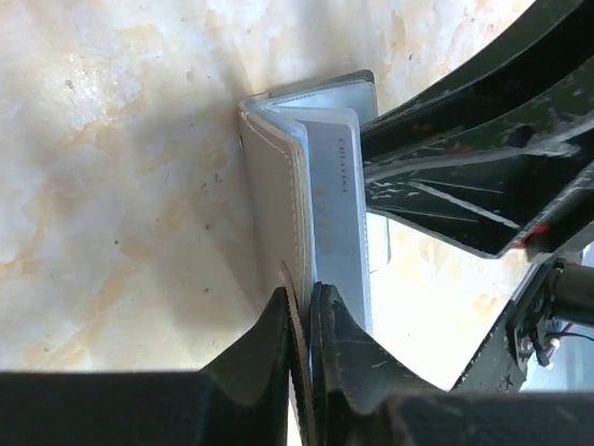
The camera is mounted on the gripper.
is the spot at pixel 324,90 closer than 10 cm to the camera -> No.
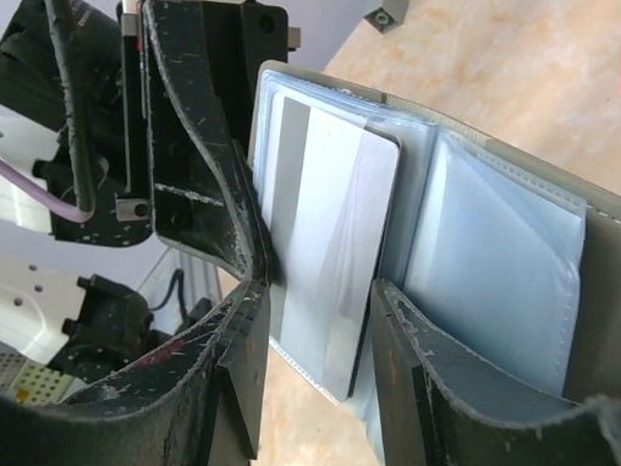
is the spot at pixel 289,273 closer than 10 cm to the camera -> No.
